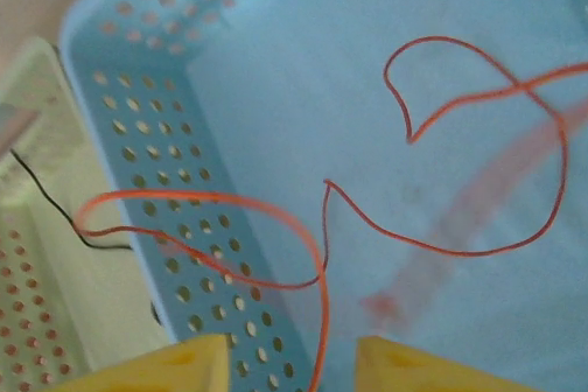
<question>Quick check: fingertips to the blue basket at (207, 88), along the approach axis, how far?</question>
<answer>about 0.211 m</answer>
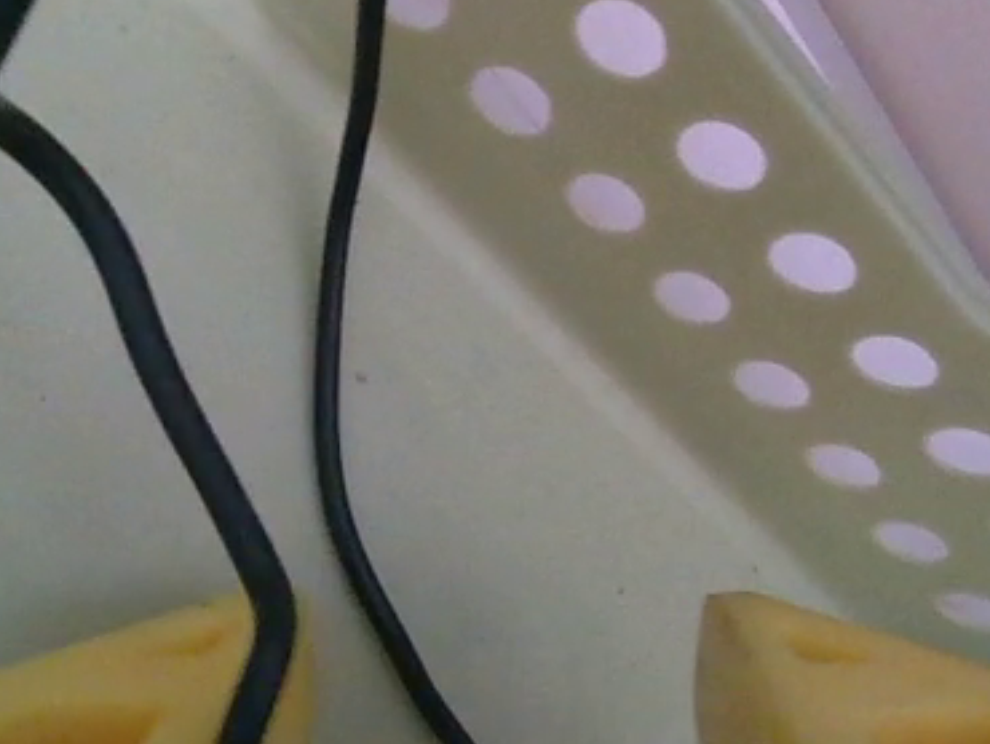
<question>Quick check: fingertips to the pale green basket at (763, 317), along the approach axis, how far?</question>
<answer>about 0.030 m</answer>
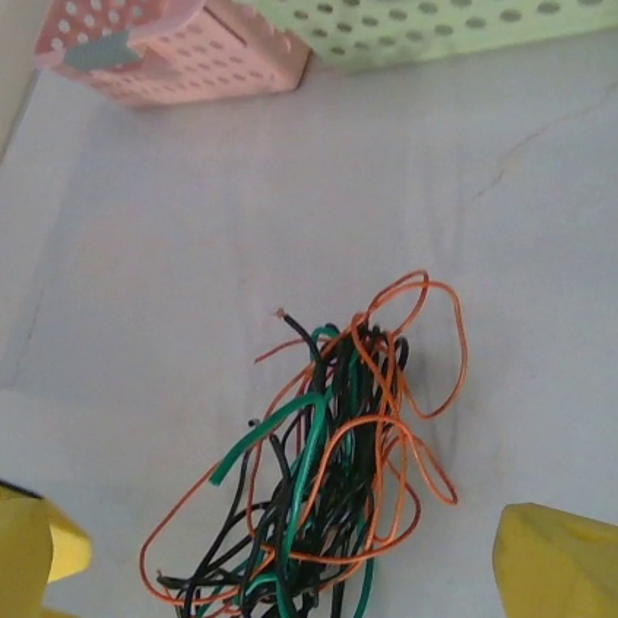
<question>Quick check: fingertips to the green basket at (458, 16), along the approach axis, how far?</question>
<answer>about 0.200 m</answer>
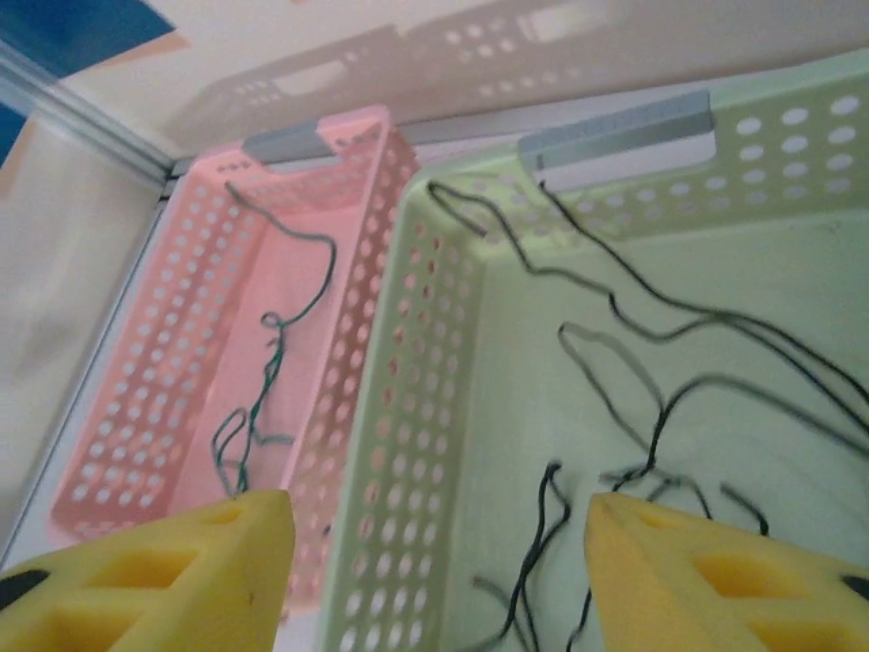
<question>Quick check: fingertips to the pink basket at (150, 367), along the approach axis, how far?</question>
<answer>about 0.269 m</answer>
